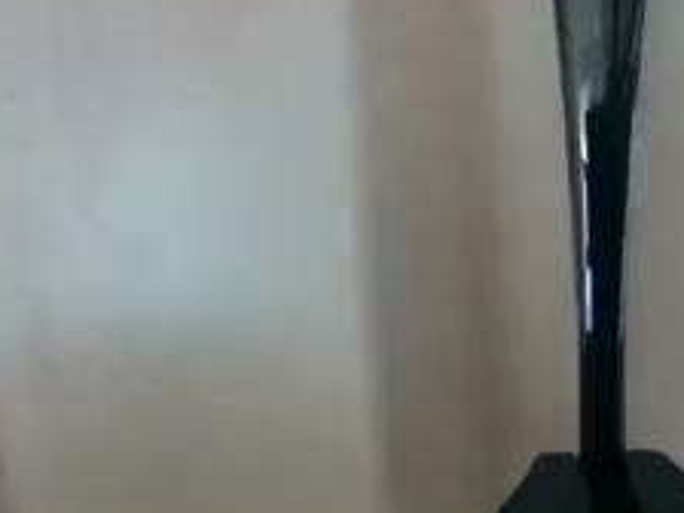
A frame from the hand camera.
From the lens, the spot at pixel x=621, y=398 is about 0.104 meters away.
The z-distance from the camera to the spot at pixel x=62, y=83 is 0.115 meters.
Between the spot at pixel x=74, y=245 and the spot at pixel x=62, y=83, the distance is 0.017 meters.
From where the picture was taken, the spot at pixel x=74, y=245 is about 0.115 meters away.
